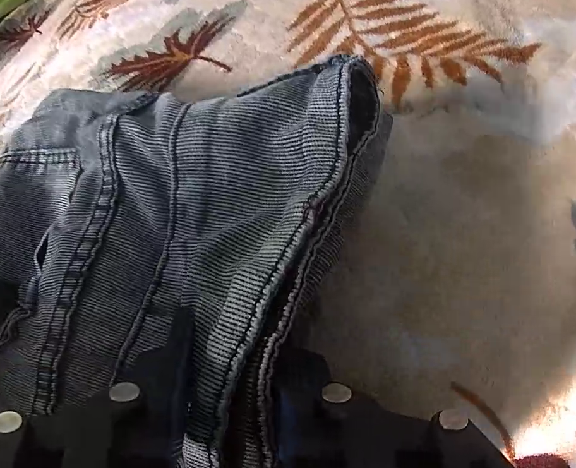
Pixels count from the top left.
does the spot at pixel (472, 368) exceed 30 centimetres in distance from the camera No.
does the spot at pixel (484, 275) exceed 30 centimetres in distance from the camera No.
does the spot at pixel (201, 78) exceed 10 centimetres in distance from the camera Yes.
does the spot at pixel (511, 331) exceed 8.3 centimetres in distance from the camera Yes.
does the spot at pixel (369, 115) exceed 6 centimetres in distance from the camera Yes.
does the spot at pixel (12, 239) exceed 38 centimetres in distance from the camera No.
